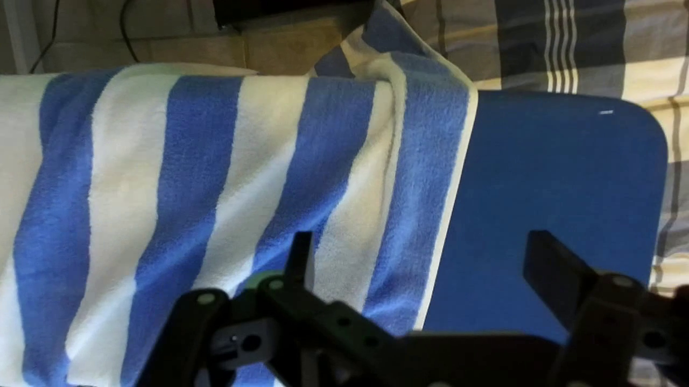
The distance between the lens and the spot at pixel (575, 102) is 15.3in.
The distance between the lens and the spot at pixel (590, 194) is 15.8in.
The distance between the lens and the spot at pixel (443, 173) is 15.9in.
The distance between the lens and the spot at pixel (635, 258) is 16.3in.
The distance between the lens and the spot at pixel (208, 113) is 15.9in.
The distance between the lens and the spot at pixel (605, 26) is 19.3in.
